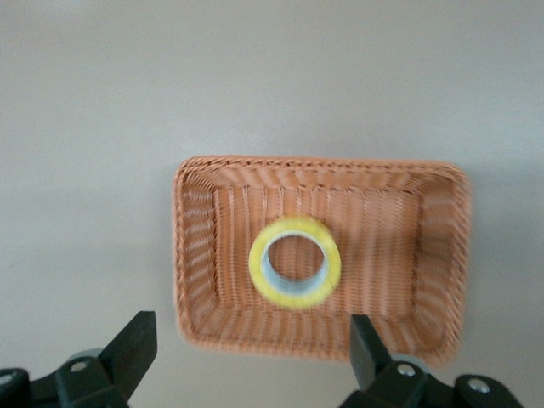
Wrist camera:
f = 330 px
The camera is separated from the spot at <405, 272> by 17in.
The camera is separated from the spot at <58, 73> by 18in.
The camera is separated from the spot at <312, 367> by 18in.
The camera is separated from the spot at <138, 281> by 19in.
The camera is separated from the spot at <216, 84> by 17in.
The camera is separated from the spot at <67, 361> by 4in.
